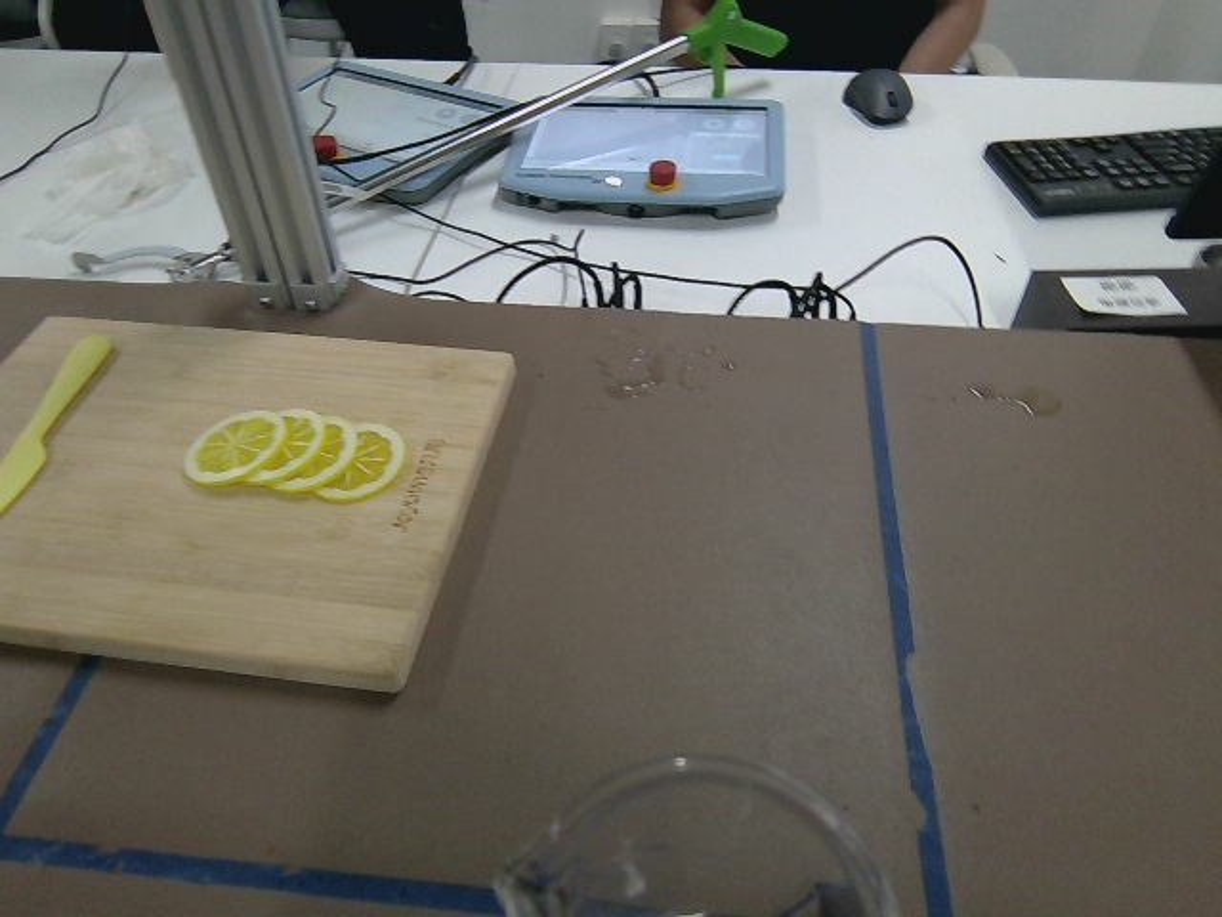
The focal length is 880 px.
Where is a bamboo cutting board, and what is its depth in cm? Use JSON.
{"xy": [134, 562], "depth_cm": 45.3}
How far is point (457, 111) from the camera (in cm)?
102.4
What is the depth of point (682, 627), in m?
0.440
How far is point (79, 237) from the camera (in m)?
0.905
